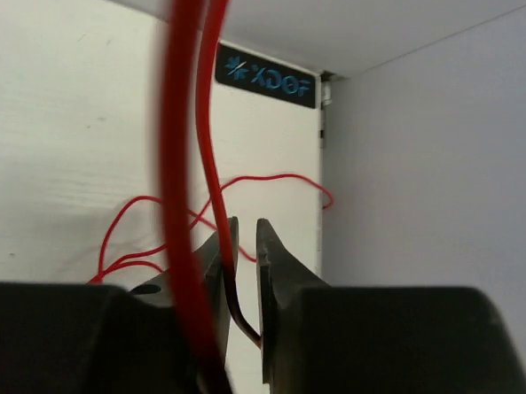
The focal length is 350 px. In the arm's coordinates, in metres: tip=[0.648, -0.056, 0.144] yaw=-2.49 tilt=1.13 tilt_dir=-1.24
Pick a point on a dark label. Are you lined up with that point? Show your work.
Dark label: at (239, 70)
Going straight down, the gripper lands at: (159, 229)
Gap right in the image ≈ 0.059 m
Gap up in the image ≈ 0.135 m
Image right, in the arm's axes = (cos(yaw), sin(yaw)) = (cos(-2.49), sin(-2.49)) = (-0.795, -0.606)
Image up, in the arm's axes = (-sin(yaw), cos(yaw)) = (0.606, -0.795)
Move = gap right · image right + gap up · image up = 0.059 · (-0.795, -0.606) + 0.135 · (0.606, -0.795) = (0.035, -0.143) m
New position = tip + move = (0.648, -0.056) + (0.035, -0.143) = (0.683, -0.199) m
Distance to move = √(0.035² + (-0.143)²) = 0.147 m
Lined up (within 0.02 m)? 0.147 ≥ 0.02, so no
